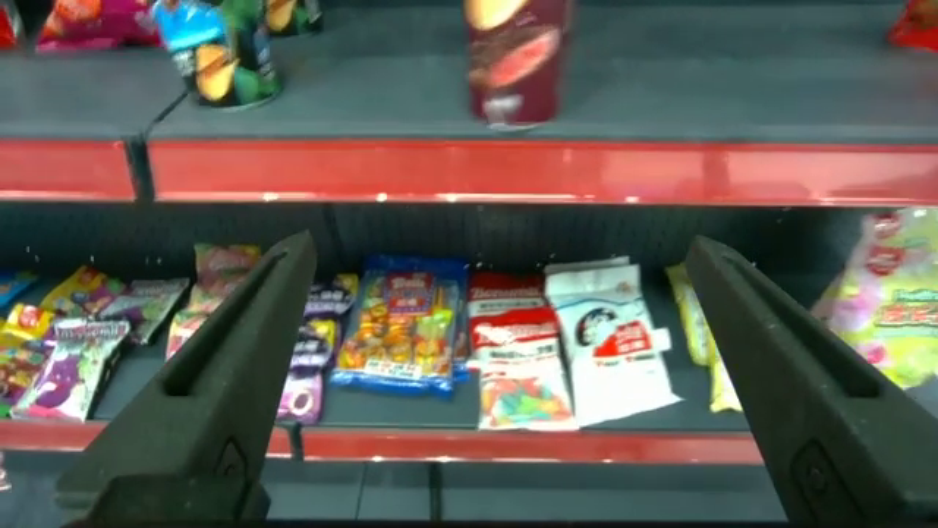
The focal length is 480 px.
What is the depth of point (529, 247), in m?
0.776
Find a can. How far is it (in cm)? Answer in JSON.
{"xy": [519, 28], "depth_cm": 27.2}
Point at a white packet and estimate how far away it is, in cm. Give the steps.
Position in the image: (613, 343)
Opposite edges: (597, 269), (632, 414)
Apparent span = sqrt((632 - 597)**2 + (414 - 269)**2) = 149 px
Actual span ~ 21.3 cm
Distance from the camera = focal length * actual span / apparent span = 480 * 21.3 / 149 = 68.6 cm
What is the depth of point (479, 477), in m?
0.947
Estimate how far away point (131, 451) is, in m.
0.067
